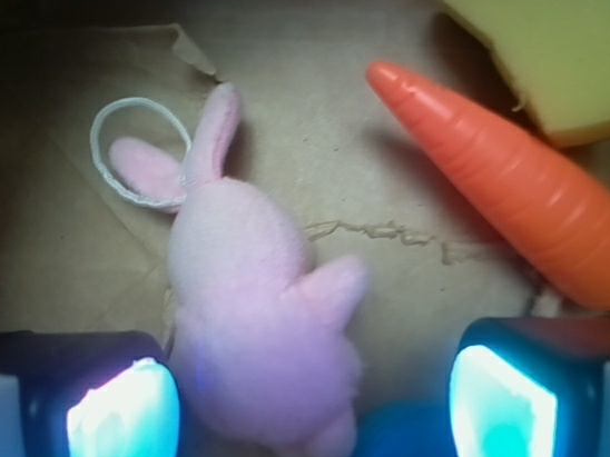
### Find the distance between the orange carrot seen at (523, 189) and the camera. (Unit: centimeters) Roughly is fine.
9 centimeters.

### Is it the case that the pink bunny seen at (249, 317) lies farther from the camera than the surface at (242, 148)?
No.

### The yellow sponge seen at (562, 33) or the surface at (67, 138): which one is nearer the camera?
The yellow sponge seen at (562, 33).

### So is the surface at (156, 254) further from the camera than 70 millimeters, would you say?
Yes.

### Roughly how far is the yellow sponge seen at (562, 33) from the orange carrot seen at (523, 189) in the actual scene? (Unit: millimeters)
37 millimeters.

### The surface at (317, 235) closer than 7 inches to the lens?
Yes.

